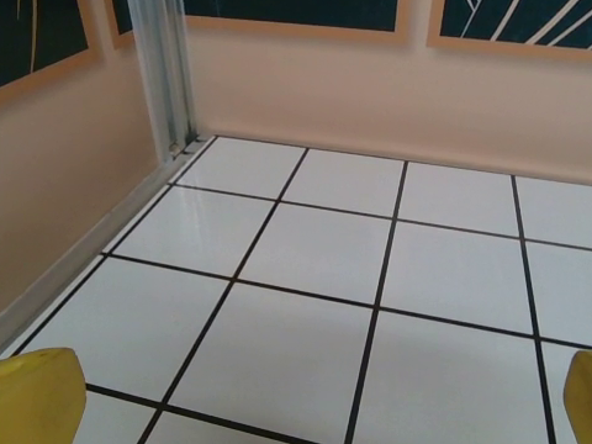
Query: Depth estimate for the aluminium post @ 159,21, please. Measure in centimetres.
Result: ~48.7 cm
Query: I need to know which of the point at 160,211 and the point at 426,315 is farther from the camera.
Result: the point at 160,211
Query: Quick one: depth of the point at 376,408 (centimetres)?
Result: ~26.2 cm
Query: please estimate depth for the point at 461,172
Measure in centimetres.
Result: ~45.6 cm
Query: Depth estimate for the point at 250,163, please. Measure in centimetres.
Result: ~47.4 cm
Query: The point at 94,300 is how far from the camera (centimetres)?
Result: ~33.1 cm
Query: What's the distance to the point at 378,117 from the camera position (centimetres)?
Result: ~50.5 cm
